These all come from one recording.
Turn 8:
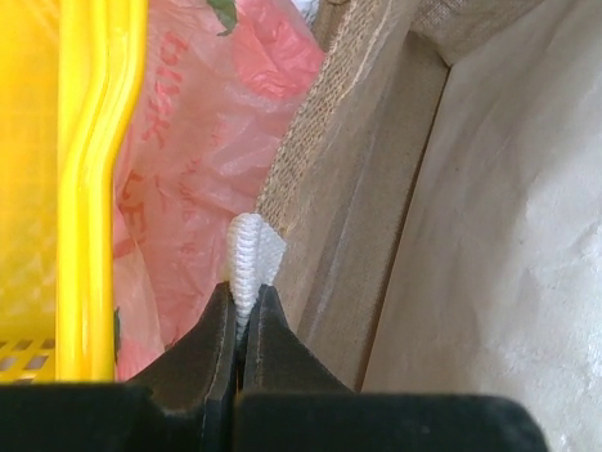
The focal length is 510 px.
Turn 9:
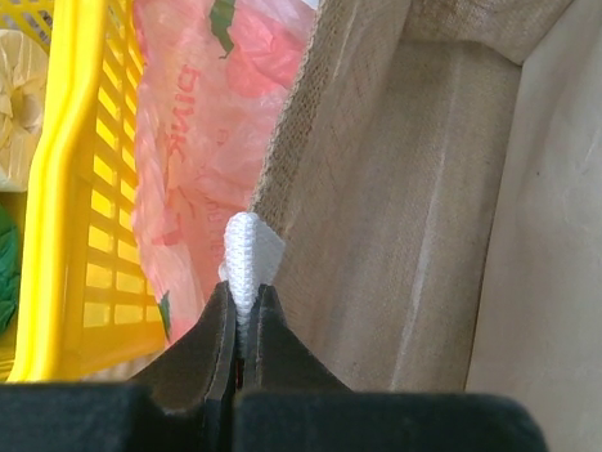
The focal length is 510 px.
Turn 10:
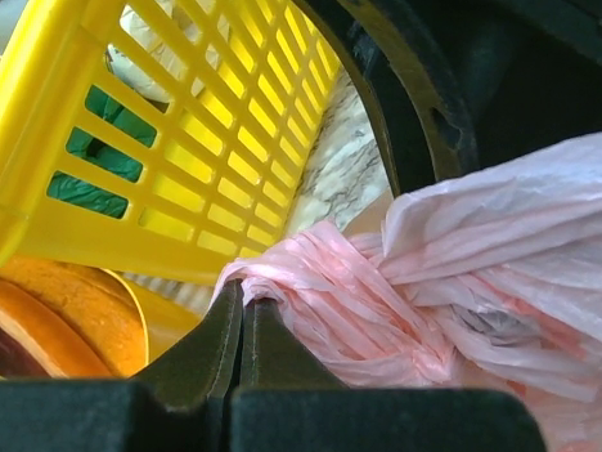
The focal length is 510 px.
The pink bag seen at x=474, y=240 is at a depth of 4.7 in.
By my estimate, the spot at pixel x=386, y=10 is 3.2 in from the camera.
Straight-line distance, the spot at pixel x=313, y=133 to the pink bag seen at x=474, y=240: 9.8 in.
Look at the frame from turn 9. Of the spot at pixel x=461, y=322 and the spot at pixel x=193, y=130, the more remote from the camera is the spot at pixel x=461, y=322.
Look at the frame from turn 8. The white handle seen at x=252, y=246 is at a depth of 5.2 in.
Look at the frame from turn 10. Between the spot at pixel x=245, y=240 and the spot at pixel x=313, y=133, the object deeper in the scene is the spot at pixel x=313, y=133.
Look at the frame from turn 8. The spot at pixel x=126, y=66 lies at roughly 4.9 in from the camera.
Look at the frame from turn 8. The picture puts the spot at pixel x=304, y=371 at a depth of 3.3 in.
